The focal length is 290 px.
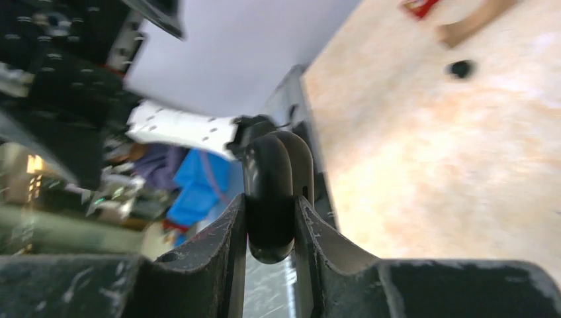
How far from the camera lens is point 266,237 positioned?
133mm

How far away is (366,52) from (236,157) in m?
0.296

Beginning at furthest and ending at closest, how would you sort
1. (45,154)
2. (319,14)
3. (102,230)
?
(102,230)
(319,14)
(45,154)

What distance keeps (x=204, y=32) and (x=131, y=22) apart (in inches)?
20.41

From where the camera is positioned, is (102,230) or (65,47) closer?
(65,47)

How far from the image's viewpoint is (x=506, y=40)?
0.304 metres

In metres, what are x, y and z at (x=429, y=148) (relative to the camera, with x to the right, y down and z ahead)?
(0.179, -0.016, 0.342)

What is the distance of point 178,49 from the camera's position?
0.684 meters

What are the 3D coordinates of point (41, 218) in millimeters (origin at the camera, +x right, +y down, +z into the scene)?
(-3543, 857, 4184)

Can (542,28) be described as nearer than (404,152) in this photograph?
Yes

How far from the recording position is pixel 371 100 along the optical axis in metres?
0.457

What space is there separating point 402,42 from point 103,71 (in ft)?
1.351

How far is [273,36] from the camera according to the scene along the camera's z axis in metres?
0.682

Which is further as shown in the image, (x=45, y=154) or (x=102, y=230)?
(x=102, y=230)

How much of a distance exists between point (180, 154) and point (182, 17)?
0.863 meters

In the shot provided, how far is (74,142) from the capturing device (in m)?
0.177

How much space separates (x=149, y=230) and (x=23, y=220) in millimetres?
1718

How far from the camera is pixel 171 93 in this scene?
775 millimetres

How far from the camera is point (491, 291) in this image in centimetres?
3.2

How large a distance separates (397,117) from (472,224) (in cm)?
17.6

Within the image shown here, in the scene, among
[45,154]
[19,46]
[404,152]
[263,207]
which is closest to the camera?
[263,207]

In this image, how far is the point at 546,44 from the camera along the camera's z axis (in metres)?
0.272

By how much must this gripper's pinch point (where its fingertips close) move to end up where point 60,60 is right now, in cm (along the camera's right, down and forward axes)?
(-13.7, -8.4, 3.1)

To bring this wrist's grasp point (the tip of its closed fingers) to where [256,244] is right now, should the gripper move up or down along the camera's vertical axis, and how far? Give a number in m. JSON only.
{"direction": "down", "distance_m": 0.019}

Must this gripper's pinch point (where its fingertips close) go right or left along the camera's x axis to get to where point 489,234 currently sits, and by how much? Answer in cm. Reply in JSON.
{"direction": "right", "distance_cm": 19.7}

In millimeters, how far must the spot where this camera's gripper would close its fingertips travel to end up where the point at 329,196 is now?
335

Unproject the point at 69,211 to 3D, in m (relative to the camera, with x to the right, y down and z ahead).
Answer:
(-3.225, 0.761, 4.313)
